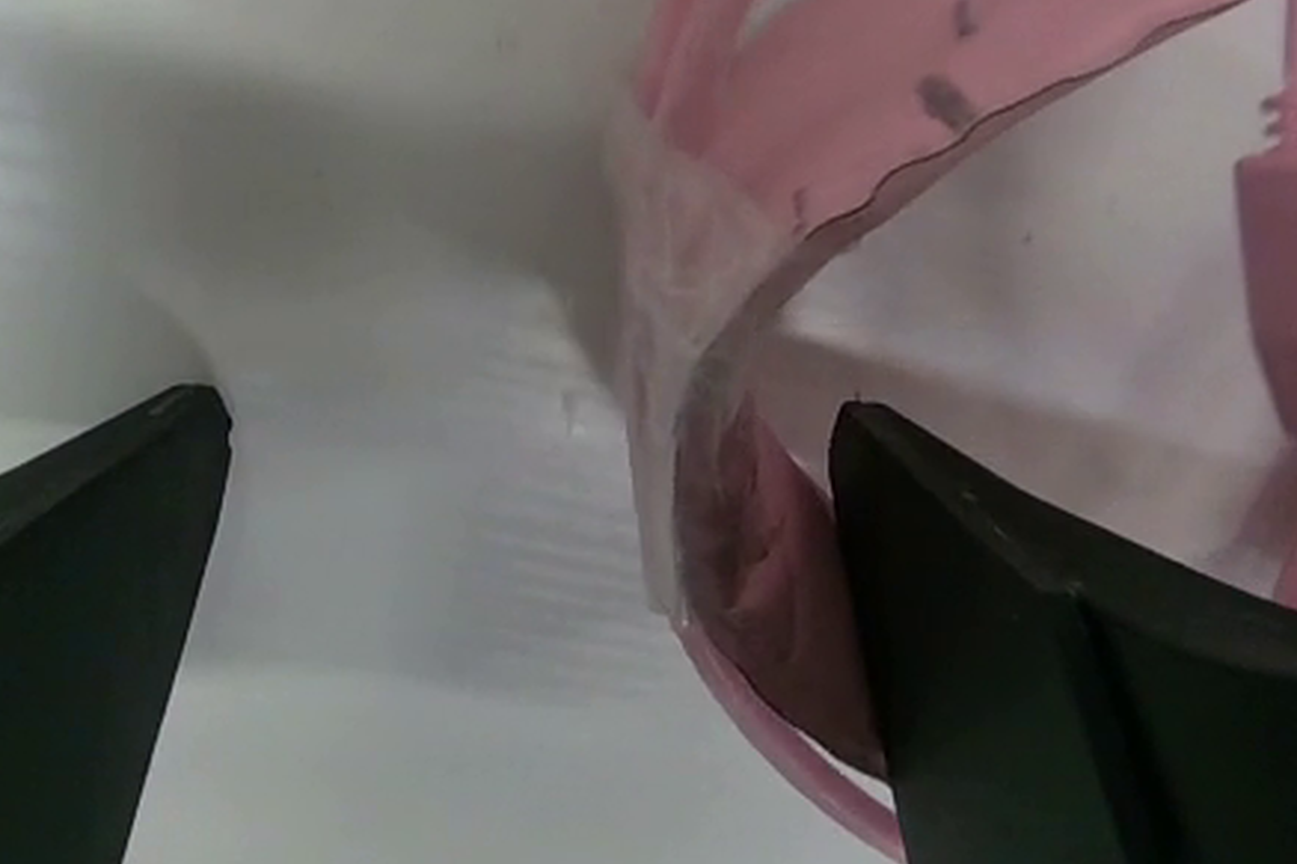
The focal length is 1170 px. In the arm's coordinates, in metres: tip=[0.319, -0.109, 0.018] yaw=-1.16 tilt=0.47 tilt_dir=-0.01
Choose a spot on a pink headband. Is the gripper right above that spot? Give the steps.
Pink headband: pixel (767, 149)
Spot straight below the gripper: (508, 382)
Gap right in the picture ≈ 0.027 m
Gap up in the picture ≈ 0.037 m
Picture right, in the arm's axes = (cos(yaw), sin(yaw)) = (cos(-1.16), sin(-1.16)) = (0.399, -0.917)
Picture up, in the arm's axes = (-sin(yaw), cos(yaw)) = (0.917, 0.399)
Move = gap right × picture right + gap up × picture up = 0.027 × (0.399, -0.917) + 0.037 × (0.917, 0.399) = (0.045, -0.010) m
Target = tip + move = (0.319, -0.109) + (0.045, -0.010) = (0.364, -0.119) m
Length of the move = √(0.045² + (-0.010)²) = 0.046 m
Lined up (within 0.02 m)? 0.046 ≥ 0.02, so no
